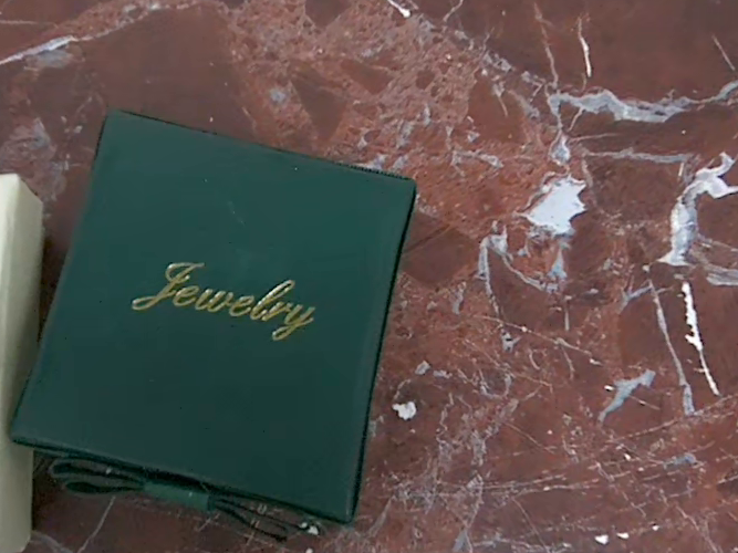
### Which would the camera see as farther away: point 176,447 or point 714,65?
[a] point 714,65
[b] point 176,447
a

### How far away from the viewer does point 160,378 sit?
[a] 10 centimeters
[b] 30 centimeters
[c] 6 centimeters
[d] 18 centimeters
d

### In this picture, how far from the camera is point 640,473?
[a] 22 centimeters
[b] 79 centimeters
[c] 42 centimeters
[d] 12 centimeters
a

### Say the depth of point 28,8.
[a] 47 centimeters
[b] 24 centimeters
b

